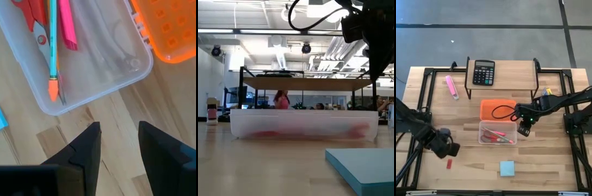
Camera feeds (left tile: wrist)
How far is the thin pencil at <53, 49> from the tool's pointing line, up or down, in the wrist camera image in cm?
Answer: A correction of 3.8 cm up.
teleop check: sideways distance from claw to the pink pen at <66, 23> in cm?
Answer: From here, 5.6 cm left.
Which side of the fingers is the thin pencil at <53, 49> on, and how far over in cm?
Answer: Estimate: 7.2 cm left.
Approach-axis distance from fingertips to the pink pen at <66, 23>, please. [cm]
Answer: The pink pen at <66, 23> is 12.1 cm ahead.
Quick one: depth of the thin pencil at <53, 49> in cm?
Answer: Depth: 20.3 cm.
